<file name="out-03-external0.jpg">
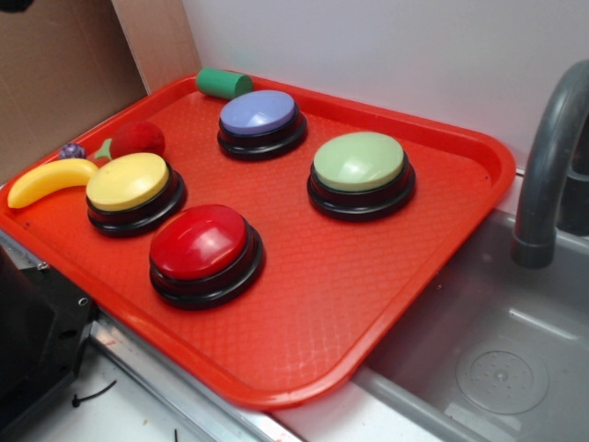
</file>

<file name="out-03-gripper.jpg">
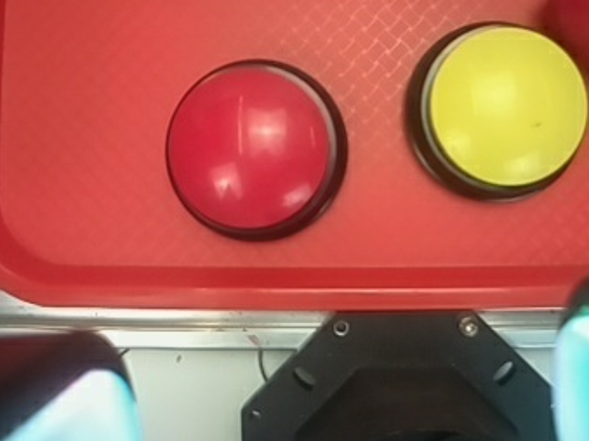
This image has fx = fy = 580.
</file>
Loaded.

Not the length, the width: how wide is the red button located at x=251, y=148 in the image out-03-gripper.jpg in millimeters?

About 77 mm.

